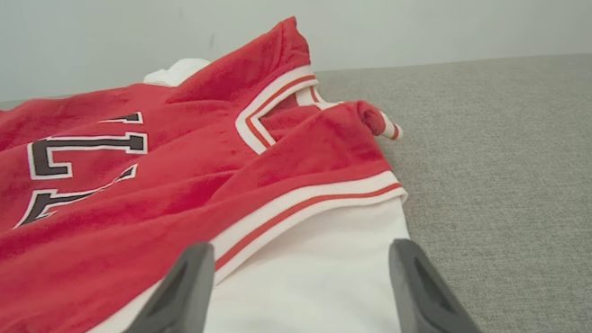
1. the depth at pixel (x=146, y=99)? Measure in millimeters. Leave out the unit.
328
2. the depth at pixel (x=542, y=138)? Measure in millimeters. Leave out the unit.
272
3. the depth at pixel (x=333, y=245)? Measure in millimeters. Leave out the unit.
191
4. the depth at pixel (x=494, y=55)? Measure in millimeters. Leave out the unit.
592
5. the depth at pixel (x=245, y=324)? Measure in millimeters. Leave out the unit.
168
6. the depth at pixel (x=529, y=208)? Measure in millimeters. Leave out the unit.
215
